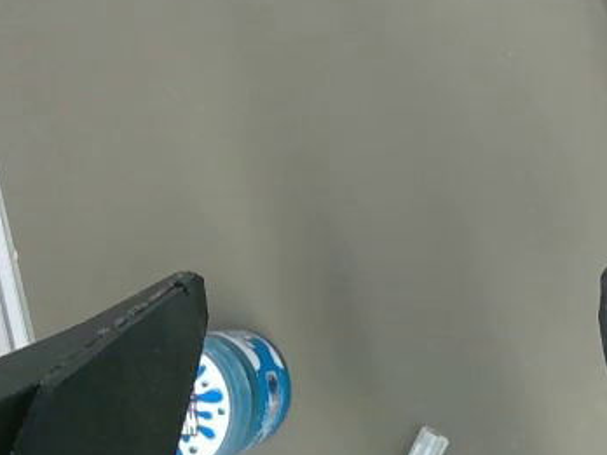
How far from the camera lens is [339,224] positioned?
377mm

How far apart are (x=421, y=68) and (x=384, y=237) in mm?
96

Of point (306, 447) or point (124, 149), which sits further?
point (124, 149)

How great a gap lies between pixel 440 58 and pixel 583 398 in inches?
7.63

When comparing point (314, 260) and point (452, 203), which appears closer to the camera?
point (452, 203)

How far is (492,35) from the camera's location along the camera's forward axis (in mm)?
358

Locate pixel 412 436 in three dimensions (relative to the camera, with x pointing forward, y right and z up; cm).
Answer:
(35.1, 5.7, -10.8)

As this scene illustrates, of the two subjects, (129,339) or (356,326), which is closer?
(129,339)

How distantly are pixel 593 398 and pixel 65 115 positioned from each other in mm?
353

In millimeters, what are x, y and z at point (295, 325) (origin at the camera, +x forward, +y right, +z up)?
(380, -3, -53)

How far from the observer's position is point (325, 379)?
0.370 meters

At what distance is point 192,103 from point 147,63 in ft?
0.140

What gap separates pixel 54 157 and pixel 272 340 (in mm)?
185

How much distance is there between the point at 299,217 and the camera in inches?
15.20

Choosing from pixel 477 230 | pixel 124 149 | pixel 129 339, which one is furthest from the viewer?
pixel 124 149

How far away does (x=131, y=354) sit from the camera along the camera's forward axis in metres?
0.117

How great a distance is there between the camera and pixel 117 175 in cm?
43.0

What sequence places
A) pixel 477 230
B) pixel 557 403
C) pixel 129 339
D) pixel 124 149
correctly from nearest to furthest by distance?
pixel 129 339 < pixel 557 403 < pixel 477 230 < pixel 124 149

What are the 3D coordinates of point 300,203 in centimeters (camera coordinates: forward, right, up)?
(38.7, 0.0, 1.4)

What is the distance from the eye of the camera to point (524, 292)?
1.112ft

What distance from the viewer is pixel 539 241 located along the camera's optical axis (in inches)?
13.33

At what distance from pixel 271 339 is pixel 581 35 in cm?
23.5

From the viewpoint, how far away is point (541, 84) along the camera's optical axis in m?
0.347
